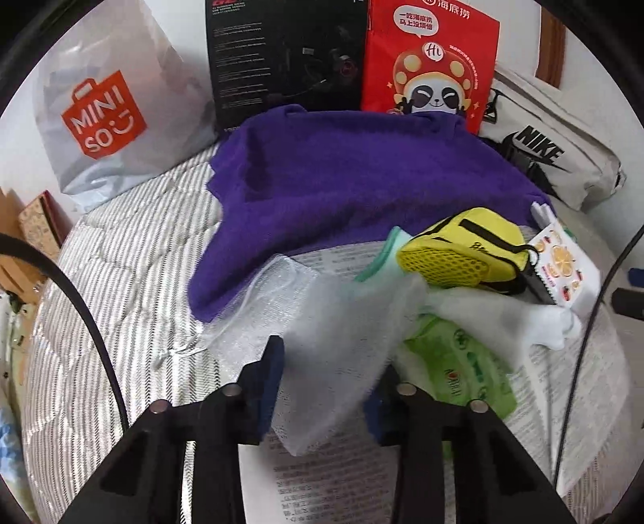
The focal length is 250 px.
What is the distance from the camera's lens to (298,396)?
0.346ft

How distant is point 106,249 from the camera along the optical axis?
17.8 cm

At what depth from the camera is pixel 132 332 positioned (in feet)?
0.43

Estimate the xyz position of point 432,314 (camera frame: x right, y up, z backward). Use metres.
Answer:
(0.054, -0.016, -0.107)

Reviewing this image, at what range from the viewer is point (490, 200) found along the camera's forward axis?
0.17 meters

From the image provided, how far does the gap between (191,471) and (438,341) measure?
0.14m

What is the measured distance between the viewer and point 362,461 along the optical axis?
0.09 metres

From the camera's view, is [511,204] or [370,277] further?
[511,204]

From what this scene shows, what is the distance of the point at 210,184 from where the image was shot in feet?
0.65

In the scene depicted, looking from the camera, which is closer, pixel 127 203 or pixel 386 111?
pixel 127 203

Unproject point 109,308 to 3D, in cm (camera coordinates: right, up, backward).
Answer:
(-16.2, -2.2, -14.1)

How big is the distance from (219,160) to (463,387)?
0.919 feet

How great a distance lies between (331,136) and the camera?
0.28 m

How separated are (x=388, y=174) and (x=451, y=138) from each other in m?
0.19

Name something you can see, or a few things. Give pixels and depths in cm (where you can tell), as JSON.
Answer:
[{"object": "Miniso bag", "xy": [113, 113]}, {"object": "green wipes pack", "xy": [463, 363], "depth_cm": 9.1}, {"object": "white cloth", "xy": [503, 319], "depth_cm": 9.1}, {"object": "striped bed cover", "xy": [121, 262], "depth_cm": 16.9}, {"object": "fruit-print sachet", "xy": [564, 262]}, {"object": "translucent white mesh pouch", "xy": [338, 323]}]

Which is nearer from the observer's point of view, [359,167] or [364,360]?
[364,360]

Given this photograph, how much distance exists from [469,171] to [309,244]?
256 mm

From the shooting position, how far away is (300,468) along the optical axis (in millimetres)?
91
